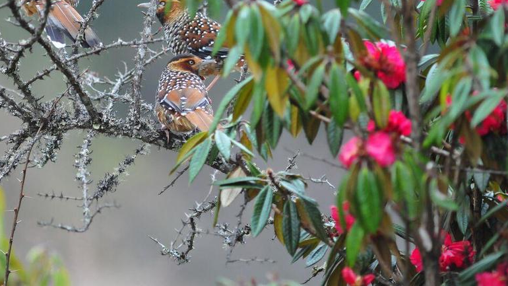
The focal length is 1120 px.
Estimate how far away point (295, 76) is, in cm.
203.5
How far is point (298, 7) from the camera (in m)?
2.016
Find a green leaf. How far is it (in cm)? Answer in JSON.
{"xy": [458, 3], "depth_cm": 196.6}
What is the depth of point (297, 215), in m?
2.301
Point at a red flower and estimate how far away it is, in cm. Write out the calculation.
Pixel: (448, 255)
Edges: (410, 261), (474, 251)
Span in the image = sqrt((474 - 410)^2 + (261 - 251)^2) = 65 px
True span: about 13.0 cm
Distance from the camera = focal length * true span / span in the image = 1120 * 13.0 / 65 = 224.0 cm
